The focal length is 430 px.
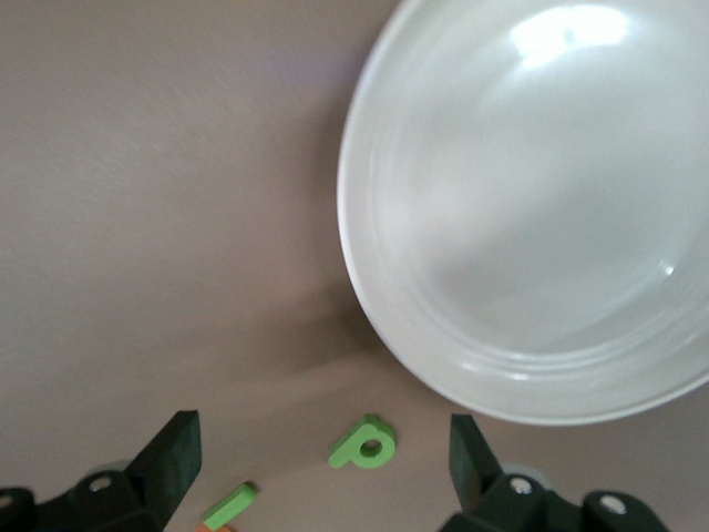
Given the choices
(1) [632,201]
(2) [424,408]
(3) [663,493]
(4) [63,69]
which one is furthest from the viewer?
(3) [663,493]

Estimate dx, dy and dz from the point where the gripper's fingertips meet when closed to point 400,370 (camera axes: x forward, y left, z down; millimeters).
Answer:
(42, -32, -10)

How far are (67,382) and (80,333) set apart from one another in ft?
0.093

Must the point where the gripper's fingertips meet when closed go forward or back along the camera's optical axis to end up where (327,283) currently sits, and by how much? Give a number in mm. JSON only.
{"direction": "forward", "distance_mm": 27}

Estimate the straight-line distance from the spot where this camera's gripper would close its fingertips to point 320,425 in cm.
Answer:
5.4

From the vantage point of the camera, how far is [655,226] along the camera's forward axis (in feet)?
0.602

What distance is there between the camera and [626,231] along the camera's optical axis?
184 millimetres

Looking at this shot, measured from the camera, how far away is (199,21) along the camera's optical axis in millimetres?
157

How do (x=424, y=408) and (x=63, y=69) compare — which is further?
(x=424, y=408)

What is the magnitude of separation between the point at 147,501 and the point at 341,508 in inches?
5.69

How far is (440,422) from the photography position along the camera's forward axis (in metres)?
0.216

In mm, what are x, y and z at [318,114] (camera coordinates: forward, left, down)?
(168, 15, -60)

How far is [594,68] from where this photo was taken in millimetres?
163

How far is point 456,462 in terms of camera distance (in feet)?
0.452

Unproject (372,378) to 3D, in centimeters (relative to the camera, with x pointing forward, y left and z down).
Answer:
(20.7, -0.7, 5.3)

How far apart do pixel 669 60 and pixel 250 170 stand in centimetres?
16.8

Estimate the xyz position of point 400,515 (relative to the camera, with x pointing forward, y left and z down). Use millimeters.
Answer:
(235, -24, 137)

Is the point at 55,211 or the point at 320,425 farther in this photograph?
the point at 320,425

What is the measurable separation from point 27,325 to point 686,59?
0.970ft

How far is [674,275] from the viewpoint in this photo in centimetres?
19.0

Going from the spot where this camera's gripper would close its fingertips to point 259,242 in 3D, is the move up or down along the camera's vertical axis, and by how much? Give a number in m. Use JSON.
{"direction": "up", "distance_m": 0.071}

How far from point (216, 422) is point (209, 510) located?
0.182 feet

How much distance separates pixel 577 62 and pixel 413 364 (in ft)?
0.435

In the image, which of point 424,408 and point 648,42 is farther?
point 424,408

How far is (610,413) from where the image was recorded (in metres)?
0.186

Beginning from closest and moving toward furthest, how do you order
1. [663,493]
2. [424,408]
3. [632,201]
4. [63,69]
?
1. [63,69]
2. [632,201]
3. [424,408]
4. [663,493]

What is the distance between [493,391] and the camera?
187 millimetres
